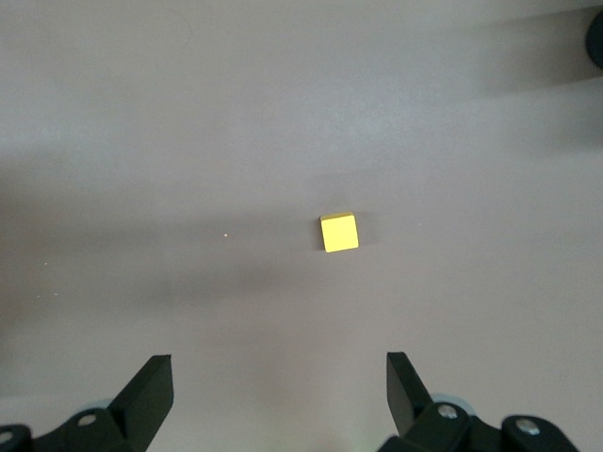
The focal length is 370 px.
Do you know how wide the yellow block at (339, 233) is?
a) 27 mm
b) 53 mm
b
